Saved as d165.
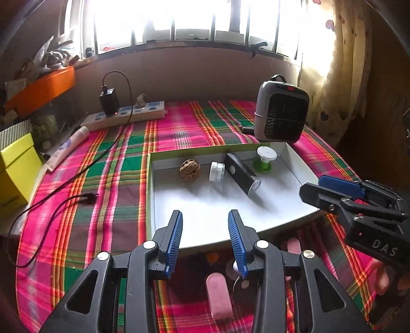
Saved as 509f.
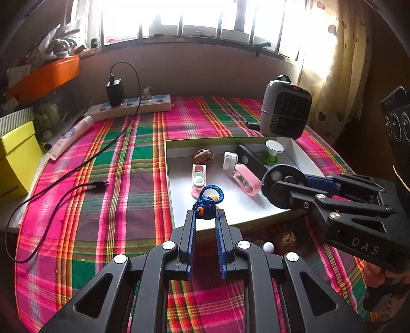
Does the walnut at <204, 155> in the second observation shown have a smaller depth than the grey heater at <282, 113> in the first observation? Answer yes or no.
yes

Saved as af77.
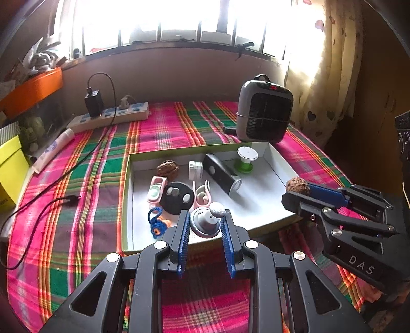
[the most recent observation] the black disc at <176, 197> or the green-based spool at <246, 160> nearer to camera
the black disc

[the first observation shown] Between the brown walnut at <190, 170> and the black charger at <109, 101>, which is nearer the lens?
the brown walnut

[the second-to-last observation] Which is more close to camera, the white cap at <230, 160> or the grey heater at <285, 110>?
the white cap

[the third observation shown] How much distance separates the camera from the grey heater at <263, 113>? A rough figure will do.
27 centimetres

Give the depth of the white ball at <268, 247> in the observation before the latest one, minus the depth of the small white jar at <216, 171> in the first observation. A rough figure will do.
-9 centimetres

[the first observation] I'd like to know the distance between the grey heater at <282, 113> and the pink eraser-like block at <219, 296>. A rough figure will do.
31 centimetres

